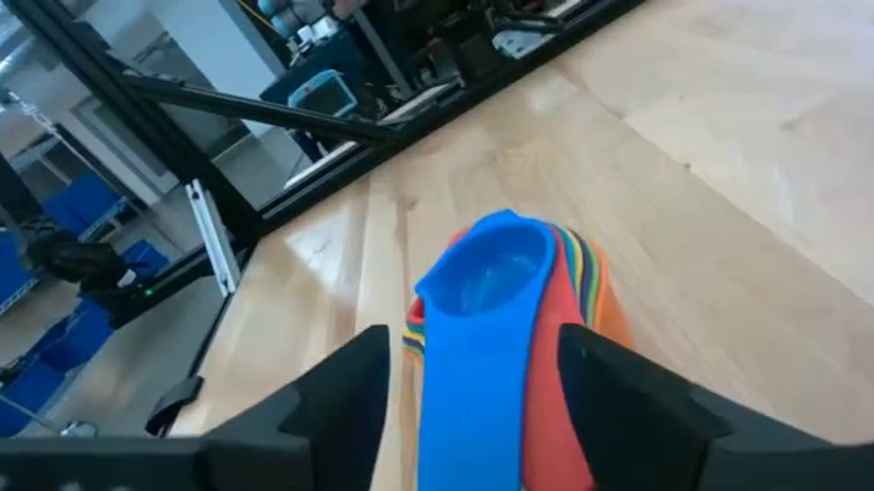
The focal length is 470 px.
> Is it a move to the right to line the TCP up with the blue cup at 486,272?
yes
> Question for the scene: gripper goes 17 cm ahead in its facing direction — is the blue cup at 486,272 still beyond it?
no
